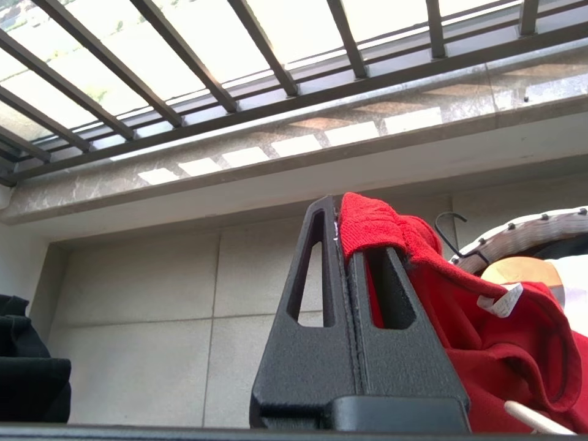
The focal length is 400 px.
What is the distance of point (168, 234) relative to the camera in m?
1.18

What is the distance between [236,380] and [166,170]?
51.8 centimetres

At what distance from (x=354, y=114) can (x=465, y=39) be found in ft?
0.72

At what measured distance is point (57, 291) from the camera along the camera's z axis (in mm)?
1296

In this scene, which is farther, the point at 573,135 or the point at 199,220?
the point at 199,220

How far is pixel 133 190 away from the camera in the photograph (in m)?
0.91

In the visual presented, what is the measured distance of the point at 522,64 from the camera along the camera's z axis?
2.120ft

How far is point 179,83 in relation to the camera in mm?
796

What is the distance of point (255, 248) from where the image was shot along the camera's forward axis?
1050 mm

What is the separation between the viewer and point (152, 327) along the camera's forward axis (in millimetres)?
1102

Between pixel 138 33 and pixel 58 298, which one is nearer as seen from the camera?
pixel 138 33

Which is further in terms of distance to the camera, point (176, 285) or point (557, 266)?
point (176, 285)

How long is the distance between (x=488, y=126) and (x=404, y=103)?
148 mm

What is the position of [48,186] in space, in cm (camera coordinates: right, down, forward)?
(-63.4, -8.7, 103.4)

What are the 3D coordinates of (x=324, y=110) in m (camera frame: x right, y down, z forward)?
(0.059, -0.212, 0.771)

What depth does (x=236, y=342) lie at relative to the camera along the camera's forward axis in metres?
0.99

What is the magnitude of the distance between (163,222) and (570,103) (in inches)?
37.36

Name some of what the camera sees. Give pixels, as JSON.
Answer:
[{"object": "red garment", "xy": [500, 342]}]
